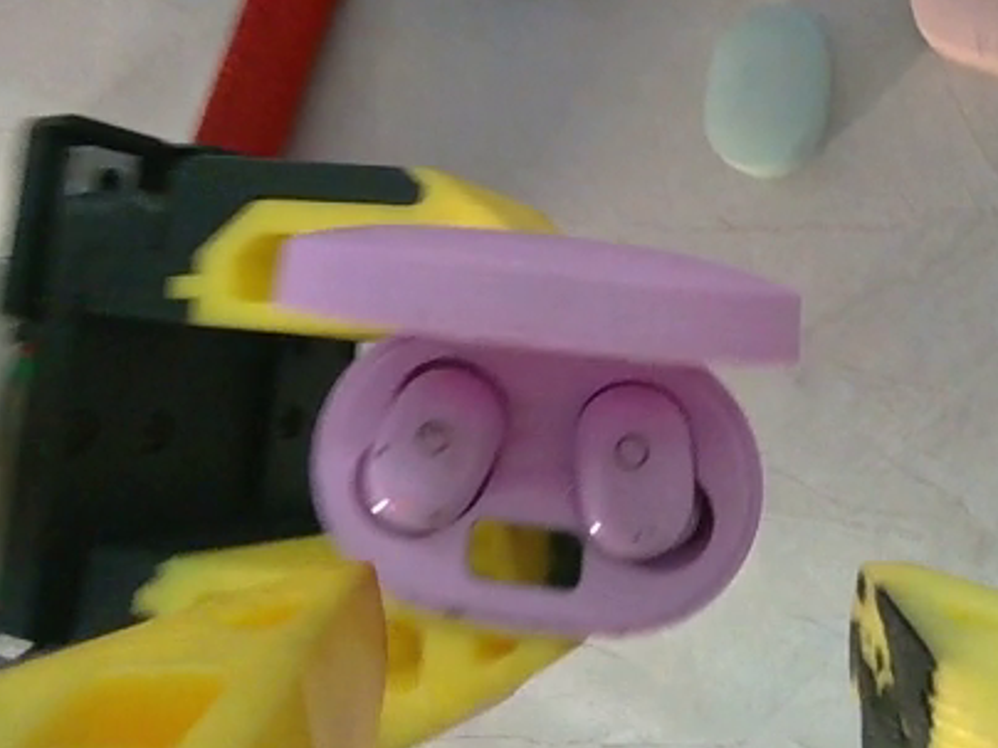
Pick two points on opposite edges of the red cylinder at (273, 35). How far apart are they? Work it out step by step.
True size ~ 4.1 cm
Opposite edges: (232, 20), (320, 53)
Apparent size = sqrt((320 - 232)**2 + (53 - 20)**2) = 94 px
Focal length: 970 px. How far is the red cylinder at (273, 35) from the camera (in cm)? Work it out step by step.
Distance = focal length * true size / apparent size = 970 * 4.1 / 94 = 42.3 cm
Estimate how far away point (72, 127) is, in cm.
16.0
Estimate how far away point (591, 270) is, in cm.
9.4
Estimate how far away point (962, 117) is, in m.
0.328
